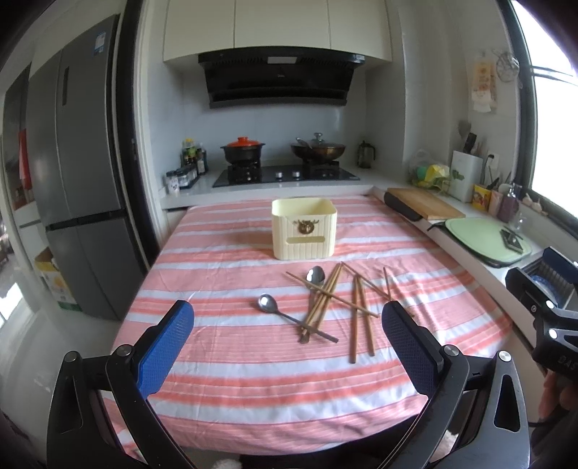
Check whether the cream utensil holder at (x=303, y=222) measures more than 12 cm from side to side.

yes

distance from camera to the spoon at (x=267, y=305) in centimeters?

42.4 cm

Which sits in front relative to the camera, the red-lidded pot at (x=245, y=150) or the cream utensil holder at (x=303, y=222)?

the cream utensil holder

